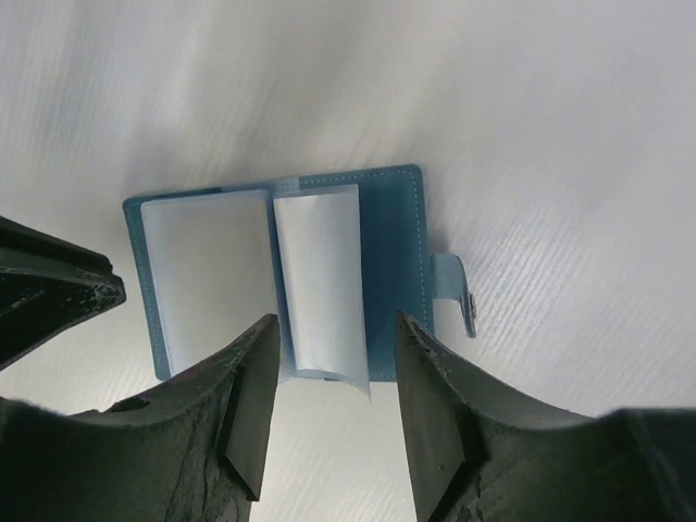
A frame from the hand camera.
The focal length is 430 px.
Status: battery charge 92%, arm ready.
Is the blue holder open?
Yes, the blue holder is lying open.
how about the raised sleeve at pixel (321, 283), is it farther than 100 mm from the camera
Yes.
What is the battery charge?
The battery charge is 92%.
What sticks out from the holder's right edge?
A closure strap
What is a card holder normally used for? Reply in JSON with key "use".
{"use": "storing and carrying cards"}
